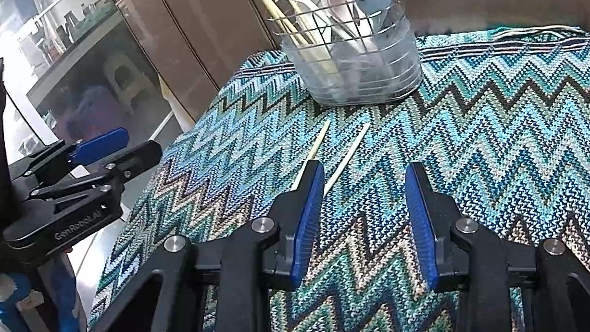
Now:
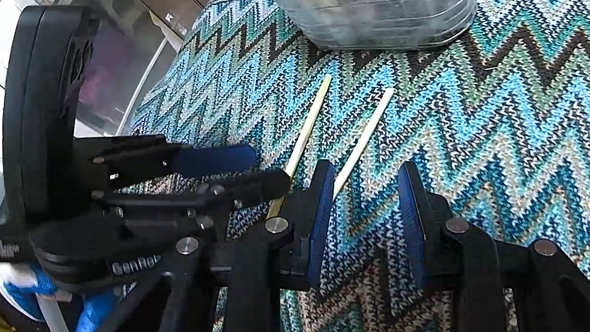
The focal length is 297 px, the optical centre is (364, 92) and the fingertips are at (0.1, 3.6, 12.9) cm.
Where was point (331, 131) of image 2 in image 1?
[330, 150]
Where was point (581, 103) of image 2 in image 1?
[488, 119]
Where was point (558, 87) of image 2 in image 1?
[473, 113]
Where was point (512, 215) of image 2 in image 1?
[444, 182]
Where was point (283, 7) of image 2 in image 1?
[301, 75]
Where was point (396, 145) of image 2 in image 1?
[371, 153]
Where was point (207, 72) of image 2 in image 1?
[235, 123]
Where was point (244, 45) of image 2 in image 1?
[265, 106]
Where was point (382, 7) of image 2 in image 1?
[363, 73]
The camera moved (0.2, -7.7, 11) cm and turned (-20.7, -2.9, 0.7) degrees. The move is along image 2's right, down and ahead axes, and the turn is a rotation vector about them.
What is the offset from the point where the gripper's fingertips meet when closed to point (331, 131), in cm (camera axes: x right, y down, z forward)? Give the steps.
Match in image 1: (330, 150)
Lens distortion: small
With the camera's turn undone = (330, 150) rotated by (20.7, 2.9, -0.7) degrees = (345, 42)
Shift in y = 42 − 131 = -89 px
Pixels from centre = 42 − 92 = -50 px
Depth = (focal length × move down − pixels from centre × move ahead) / shift = (297 × (-7.7) − (-50) × 11) / (-89) = (-2286.9 − (-550)) / (-89) = -1736.9 / (-89) = 19.5 cm
Right of the camera = (x − centre x) × depth / focal length = (331 − 364) × 19.5 / 297 = -2.2 cm
Down from the camera = (y − centre y) × depth / focal length = (131 − 92) × 19.5 / 297 = 2.6 cm
Offset = (right, down, depth) − fingertips = (-2.2, 2.6, 19.5) − (0.1, 3.6, 12.9) = (-2.3, -1.0, 6.6) cm
If I closed now, would that point be between the fingertips? no
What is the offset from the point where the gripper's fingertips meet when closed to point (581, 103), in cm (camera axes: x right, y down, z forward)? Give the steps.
Match in image 1: (488, 119)
Lens distortion: large, but it has little effect on this depth
With the camera's turn undone = (488, 119) rotated by (20.7, 2.9, -0.7) degrees = (511, 7)
Shift in y = 7 − 103 = -96 px
Pixels from centre = 7 − 92 = -85 px
Depth = (focal length × move down − pixels from centre × move ahead) / shift = (297 × (-7.7) − (-85) × 11) / (-96) = (-2286.9 − (-935)) / (-96) = -1351.9 / (-96) = 14.1 cm
Right of the camera ≈ 12.8 cm
Down from the camera ≈ 0.7 cm
Offset = (right, down, depth) − fingertips = (12.8, 0.7, 14.1) − (0.1, 3.6, 12.9) = (12.7, -2.9, 1.2) cm
If I closed now, would that point be between the fingertips? no
